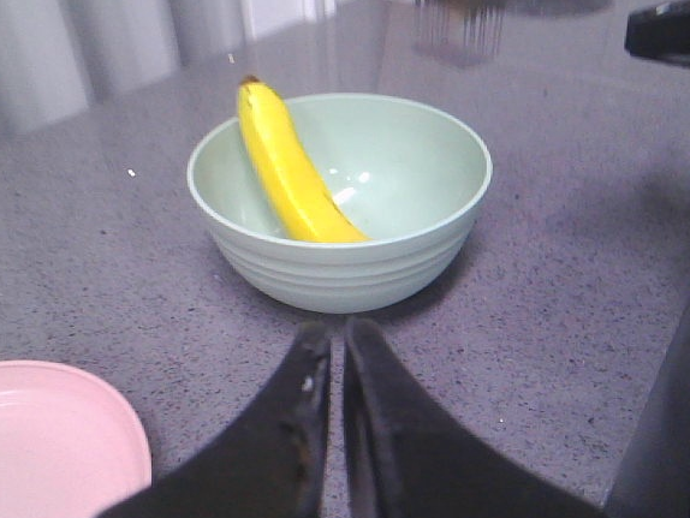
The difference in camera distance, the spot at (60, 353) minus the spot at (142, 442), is 80 millimetres.
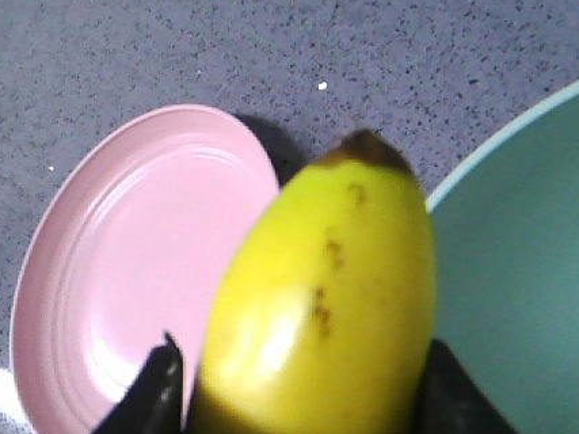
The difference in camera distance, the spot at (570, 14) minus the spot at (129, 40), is -201 millimetres.
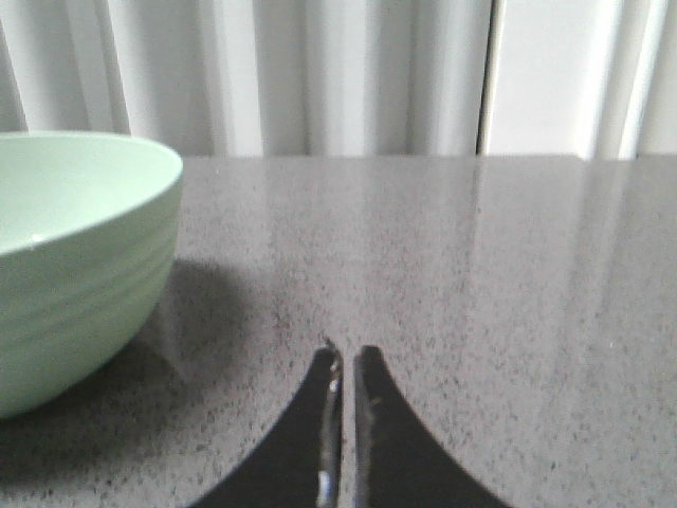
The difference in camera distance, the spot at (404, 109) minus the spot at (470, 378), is 406 millimetres.
